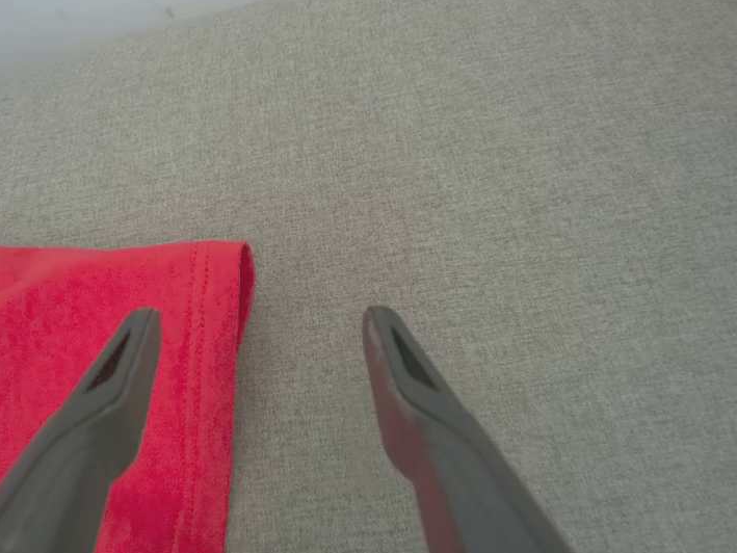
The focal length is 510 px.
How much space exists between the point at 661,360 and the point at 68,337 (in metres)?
0.200

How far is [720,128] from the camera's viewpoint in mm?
220

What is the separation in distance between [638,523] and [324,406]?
0.100m

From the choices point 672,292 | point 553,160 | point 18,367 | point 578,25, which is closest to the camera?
point 18,367

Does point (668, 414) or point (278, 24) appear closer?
point (668, 414)

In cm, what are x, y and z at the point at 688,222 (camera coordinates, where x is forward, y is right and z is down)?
(20.2, 11.3, -1.9)

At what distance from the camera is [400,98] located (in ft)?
0.759

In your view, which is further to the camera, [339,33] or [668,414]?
[339,33]

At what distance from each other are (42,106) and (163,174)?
0.335 ft

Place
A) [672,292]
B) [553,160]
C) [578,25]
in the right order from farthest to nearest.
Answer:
[578,25], [553,160], [672,292]

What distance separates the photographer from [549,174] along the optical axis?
0.211m

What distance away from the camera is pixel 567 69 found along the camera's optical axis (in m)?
0.234

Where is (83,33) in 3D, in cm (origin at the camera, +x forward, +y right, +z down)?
(40.2, -24.6, -21.2)

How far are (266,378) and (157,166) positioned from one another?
0.114 meters

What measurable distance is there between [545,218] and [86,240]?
7.38 inches

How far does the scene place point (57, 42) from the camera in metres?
0.403

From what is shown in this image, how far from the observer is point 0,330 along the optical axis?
16.0 cm

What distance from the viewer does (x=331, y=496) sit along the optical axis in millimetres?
167

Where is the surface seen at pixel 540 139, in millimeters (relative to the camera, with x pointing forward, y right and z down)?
(218, 67, -55)

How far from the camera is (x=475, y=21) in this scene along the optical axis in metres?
0.250

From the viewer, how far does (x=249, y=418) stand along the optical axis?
175 mm

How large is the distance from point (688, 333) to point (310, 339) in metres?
0.126
